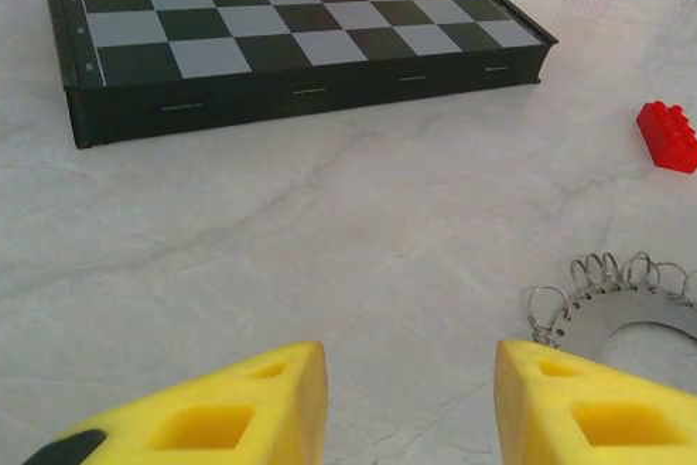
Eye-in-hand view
Q1. Please say distance from gripper finger tip until the chequered board at column 287, row 26.
A1. 13.0 inches

